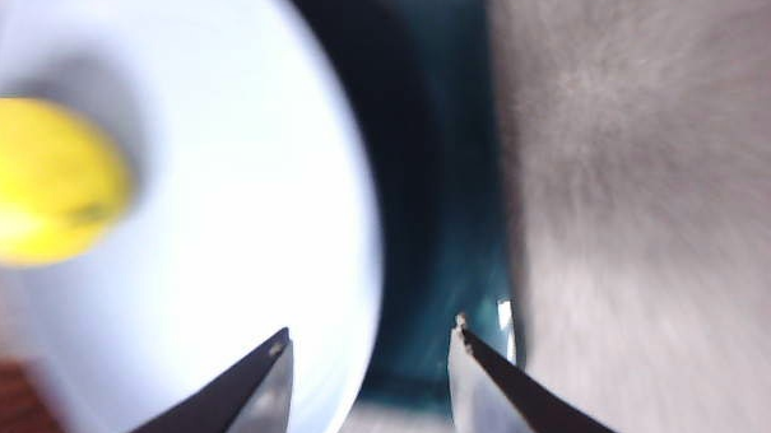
Distance from the fingertips to the lemon: 0.132 m.
